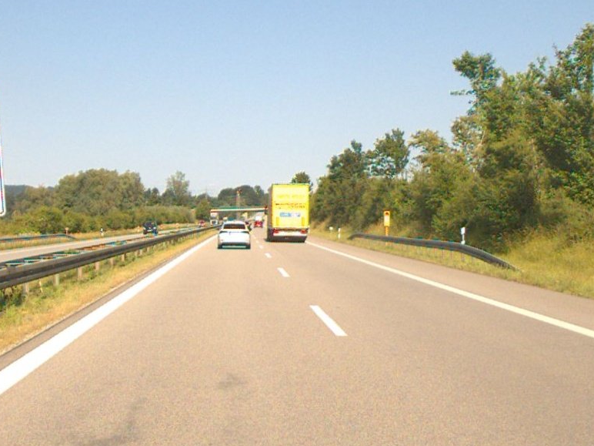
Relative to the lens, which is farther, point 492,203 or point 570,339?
point 492,203

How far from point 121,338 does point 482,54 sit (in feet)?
207

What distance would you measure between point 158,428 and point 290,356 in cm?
509

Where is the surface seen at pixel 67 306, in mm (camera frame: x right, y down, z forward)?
(-3884, 1335, 20931)

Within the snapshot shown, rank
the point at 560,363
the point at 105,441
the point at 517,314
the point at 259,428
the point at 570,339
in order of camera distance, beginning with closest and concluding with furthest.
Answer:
the point at 105,441, the point at 259,428, the point at 560,363, the point at 570,339, the point at 517,314

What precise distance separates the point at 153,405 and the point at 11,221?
9098mm

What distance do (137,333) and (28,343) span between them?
1966 millimetres

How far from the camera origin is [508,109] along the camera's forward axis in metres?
57.5

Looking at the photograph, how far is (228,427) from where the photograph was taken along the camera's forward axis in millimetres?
9085

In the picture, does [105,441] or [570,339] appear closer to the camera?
[105,441]

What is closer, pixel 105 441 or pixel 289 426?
pixel 105 441

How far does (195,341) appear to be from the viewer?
15.4m

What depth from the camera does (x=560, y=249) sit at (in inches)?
1812

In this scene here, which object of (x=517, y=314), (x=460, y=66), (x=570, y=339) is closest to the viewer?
(x=570, y=339)

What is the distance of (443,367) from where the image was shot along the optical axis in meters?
13.1

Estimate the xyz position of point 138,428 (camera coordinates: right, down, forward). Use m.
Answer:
(-1.15, 1.42, 9.02)

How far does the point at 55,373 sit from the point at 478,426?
4621 mm

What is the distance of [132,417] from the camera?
376 inches

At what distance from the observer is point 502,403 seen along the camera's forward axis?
34.4 ft

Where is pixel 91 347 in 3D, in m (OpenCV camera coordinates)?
(-2.42, 1.40, 14.61)

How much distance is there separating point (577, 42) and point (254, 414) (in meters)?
40.6

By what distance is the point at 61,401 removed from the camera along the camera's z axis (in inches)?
403

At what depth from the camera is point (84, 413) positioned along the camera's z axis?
9.62 metres
